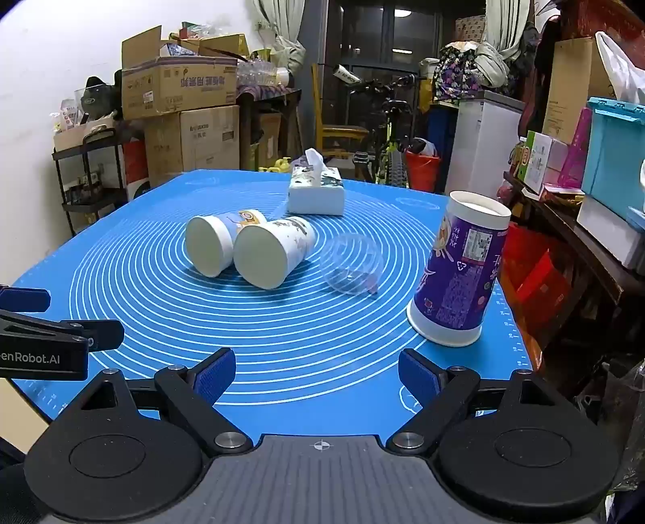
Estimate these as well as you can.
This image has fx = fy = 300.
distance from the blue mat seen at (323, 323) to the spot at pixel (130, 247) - 0.308 metres
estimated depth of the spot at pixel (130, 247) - 0.372 metres
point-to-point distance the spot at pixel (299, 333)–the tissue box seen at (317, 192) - 0.271 metres
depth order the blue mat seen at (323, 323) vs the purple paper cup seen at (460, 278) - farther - the blue mat
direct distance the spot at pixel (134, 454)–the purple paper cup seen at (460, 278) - 0.237 metres
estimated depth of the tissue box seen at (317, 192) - 0.456 metres
